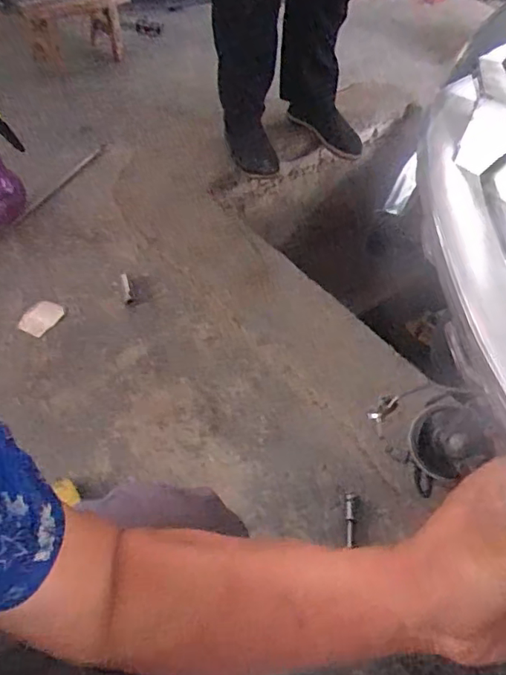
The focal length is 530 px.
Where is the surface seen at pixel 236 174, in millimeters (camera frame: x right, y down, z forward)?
(-43, -429, 1360)

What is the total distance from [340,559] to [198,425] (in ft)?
2.041

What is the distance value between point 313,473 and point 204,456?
185 mm

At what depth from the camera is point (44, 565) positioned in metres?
0.303

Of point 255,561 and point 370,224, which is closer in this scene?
point 255,561

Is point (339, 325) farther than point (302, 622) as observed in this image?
Yes

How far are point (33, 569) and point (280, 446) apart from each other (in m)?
0.650

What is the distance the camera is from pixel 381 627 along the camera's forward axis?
0.296m

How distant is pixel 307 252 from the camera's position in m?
1.793

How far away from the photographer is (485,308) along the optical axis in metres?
0.622

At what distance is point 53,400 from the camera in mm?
933

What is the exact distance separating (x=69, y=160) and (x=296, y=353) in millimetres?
807

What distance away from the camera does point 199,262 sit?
1.164m

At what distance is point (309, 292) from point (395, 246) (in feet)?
2.460

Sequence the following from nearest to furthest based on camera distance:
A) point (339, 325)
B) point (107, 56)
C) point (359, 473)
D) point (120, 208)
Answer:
point (359, 473) < point (339, 325) < point (120, 208) < point (107, 56)

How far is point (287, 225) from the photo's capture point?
164.7 cm

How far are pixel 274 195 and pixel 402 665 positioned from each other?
3.754ft

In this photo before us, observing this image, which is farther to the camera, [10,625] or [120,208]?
[120,208]

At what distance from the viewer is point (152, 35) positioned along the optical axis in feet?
5.866

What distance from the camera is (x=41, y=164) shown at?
52.99 inches

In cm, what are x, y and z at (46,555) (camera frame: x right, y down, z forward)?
(-11.8, 12.4, 30.2)

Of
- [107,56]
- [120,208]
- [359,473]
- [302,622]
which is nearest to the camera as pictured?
[302,622]

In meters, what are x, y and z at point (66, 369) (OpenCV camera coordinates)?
(-0.348, 0.059, 0.972)
